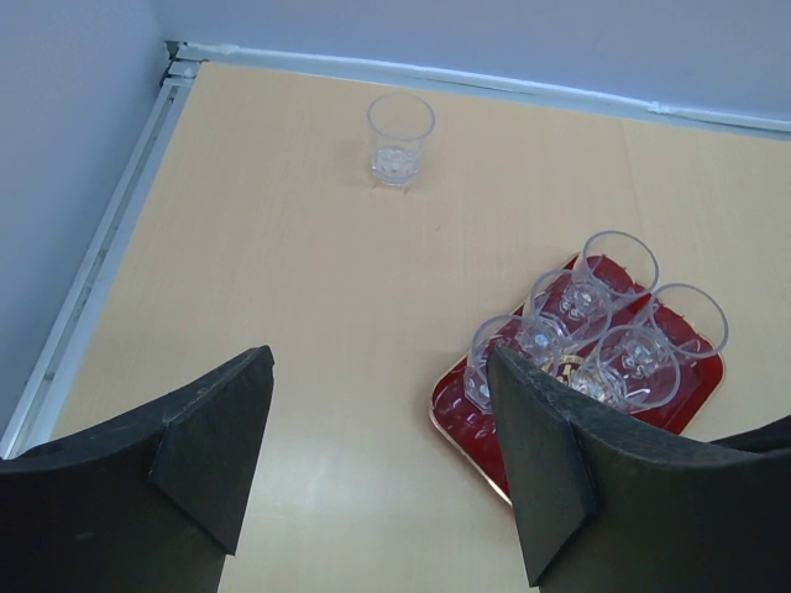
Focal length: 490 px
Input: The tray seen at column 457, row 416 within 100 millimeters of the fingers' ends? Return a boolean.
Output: false
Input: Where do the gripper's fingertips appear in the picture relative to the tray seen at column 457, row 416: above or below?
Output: above
